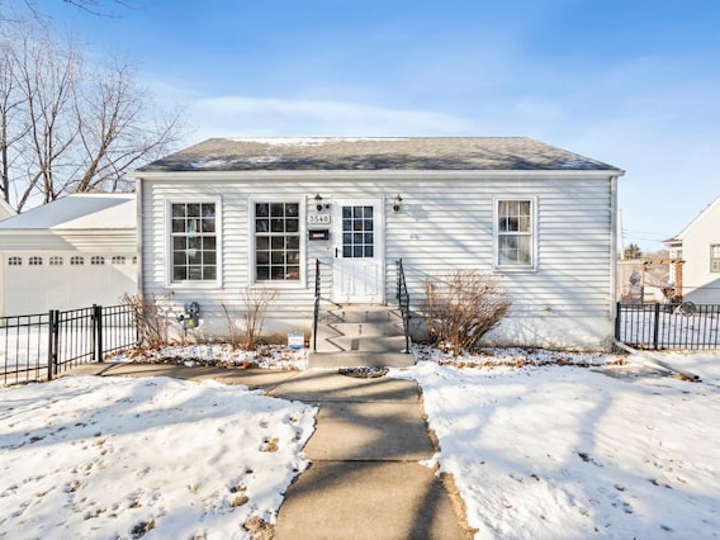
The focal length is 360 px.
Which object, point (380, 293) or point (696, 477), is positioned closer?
point (696, 477)

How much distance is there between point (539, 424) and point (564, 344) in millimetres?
4808

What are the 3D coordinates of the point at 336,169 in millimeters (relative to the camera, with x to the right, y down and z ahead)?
(-529, -2275, 8041)

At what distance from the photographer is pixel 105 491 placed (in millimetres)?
2771

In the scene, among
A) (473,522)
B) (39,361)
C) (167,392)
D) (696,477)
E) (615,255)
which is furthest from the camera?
(615,255)

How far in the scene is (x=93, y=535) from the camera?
2319 millimetres

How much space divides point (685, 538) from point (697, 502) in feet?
1.84

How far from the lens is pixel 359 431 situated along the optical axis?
13.0ft

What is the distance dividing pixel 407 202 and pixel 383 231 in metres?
0.87

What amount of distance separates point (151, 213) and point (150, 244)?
2.25ft

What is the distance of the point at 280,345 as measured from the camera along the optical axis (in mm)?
7884

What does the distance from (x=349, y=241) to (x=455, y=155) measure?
3598mm

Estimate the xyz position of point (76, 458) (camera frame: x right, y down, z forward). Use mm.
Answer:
(-2565, 1701, 3224)

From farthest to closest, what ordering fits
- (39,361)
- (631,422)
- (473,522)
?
1. (39,361)
2. (631,422)
3. (473,522)

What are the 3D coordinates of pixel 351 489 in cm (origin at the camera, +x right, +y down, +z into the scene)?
(-7, 179, 292)

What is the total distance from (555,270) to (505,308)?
1.67 metres

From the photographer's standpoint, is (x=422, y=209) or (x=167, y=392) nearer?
(x=167, y=392)

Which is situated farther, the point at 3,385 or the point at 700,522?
the point at 3,385

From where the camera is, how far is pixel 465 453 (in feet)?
11.2

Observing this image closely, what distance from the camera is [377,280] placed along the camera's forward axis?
8097 mm

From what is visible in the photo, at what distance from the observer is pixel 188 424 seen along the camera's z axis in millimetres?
3914

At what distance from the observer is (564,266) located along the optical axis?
813cm

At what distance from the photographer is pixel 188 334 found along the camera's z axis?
7.96 metres
